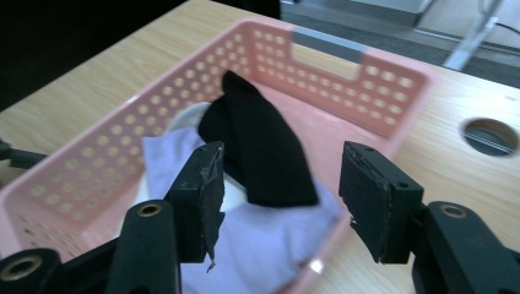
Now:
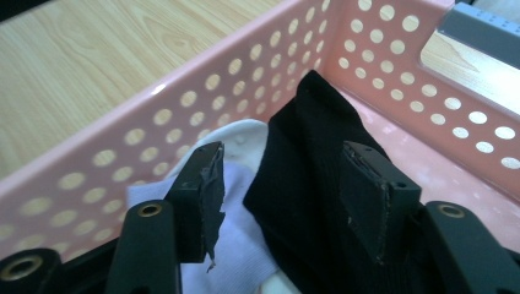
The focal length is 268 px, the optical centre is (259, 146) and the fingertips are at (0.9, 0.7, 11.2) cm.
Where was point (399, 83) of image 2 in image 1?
[288, 73]
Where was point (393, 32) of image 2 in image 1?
[275, 46]
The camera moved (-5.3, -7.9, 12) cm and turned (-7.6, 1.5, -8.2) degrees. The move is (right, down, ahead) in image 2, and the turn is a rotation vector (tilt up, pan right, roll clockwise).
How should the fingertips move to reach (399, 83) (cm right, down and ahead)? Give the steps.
Same point in image 1: (288, 73)
Lens distortion: small
Without the rotation = (288, 73) rotated by (7.6, -1.5, 8.2) degrees = (295, 38)
Parallax in x = 295 - 399 = -104 px
Pixels from centre = 295 - 259 = 36 px
Depth = (focal length × move right - pixels from centre × move ahead) / parallax = (268 × (-5.3) - 36 × 12) / (-104) = (-1420.4 - 432) / (-104) = -1852.4 / (-104) = 17.8 cm
Right of the camera = (x - centre x) × depth / focal length = (399 - 259) × 17.8 / 268 = 9.3 cm
Down from the camera = (y - centre y) × depth / focal length = (83 - 146) × 17.8 / 268 = -4.2 cm
From the fingertips = (right, down, depth) - fingertips = (9.3, -4.2, 17.8) - (0.9, 0.7, 11.2) = (8.4, -4.9, 6.6) cm
If I closed now, would that point be between the fingertips? no
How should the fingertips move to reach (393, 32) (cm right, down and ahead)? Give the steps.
Same point in image 1: (275, 46)
Lens distortion: small
Without the rotation = (275, 46) rotated by (7.6, -1.5, 8.2) degrees = (286, 7)
Parallax in x = 286 - 393 = -107 px
Pixels from centre = 286 - 259 = 27 px
Depth = (focal length × move right - pixels from centre × move ahead) / parallax = (268 × (-5.3) - 27 × 12) / (-107) = (-1420.4 - 324) / (-107) = -1744.4 / (-107) = 16.3 cm
Right of the camera = (x - centre x) × depth / focal length = (393 - 259) × 16.3 / 268 = 8.2 cm
Down from the camera = (y - centre y) × depth / focal length = (32 - 146) × 16.3 / 268 = -6.9 cm
From the fingertips = (right, down, depth) - fingertips = (8.2, -6.9, 16.3) - (0.9, 0.7, 11.2) = (7.3, -7.6, 5.1) cm
If I closed now, would that point be between the fingertips? no
